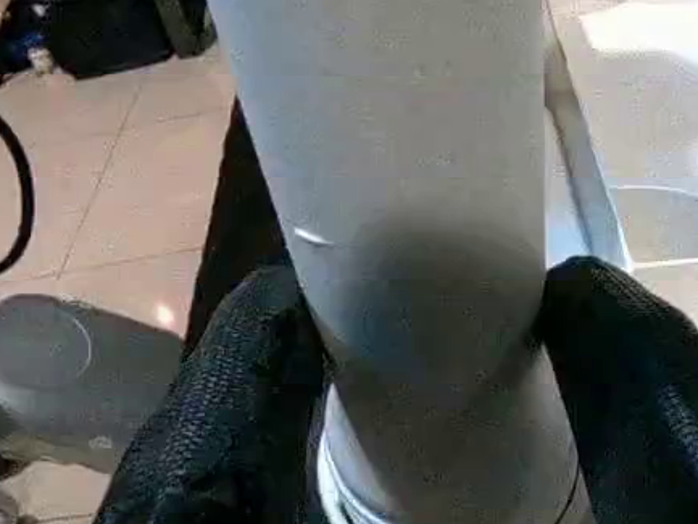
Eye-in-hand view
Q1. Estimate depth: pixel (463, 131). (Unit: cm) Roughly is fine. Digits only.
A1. 8

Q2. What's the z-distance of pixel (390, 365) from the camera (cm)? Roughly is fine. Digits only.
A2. 10

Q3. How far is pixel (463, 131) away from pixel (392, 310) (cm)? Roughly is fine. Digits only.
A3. 3

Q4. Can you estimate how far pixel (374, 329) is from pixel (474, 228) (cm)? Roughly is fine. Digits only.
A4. 2

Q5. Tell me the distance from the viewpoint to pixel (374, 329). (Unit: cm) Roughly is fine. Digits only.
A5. 9

